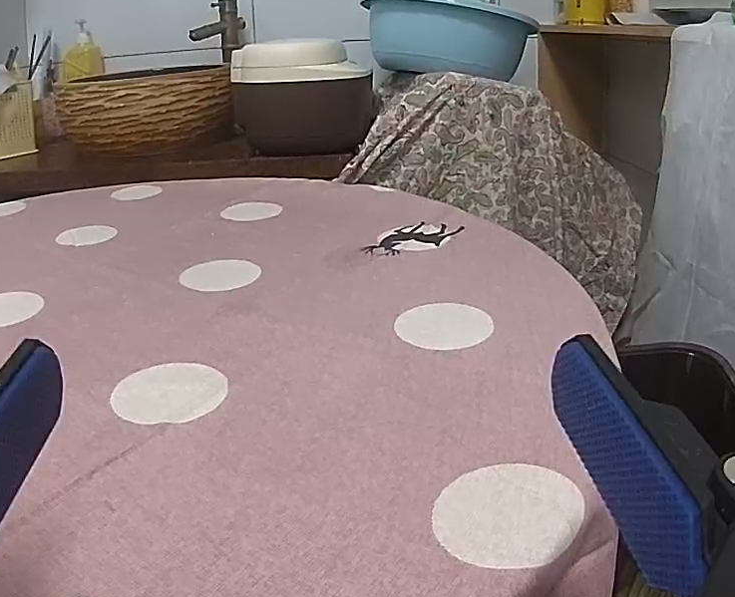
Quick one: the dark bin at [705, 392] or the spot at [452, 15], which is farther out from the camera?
The more distant is the spot at [452, 15].
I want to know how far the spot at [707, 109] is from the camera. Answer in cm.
It's roughly 70.1 cm from the lens.
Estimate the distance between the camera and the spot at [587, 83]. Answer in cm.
That's 139.1 cm.
